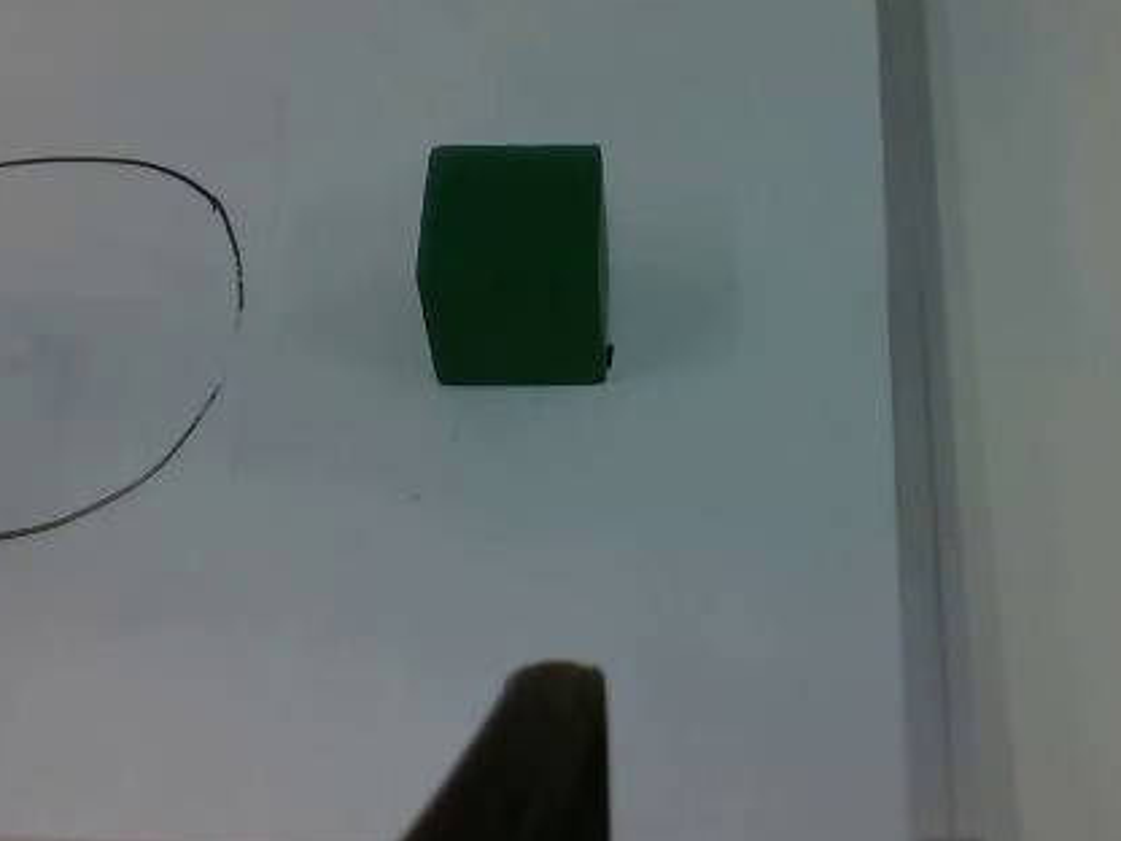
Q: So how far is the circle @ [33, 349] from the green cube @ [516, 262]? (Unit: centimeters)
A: Taking depth into account, the circle @ [33, 349] and the green cube @ [516, 262] are 15.8 centimeters apart.
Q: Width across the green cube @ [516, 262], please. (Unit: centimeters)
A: A gripper closing on the green cube @ [516, 262] needs an opening of about 5.0 centimeters.
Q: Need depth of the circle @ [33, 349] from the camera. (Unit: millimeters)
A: The circle @ [33, 349] has a depth from the camera of 485 millimeters.
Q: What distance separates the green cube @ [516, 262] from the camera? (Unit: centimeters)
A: From the lens, the green cube @ [516, 262] is about 43.0 centimeters away.
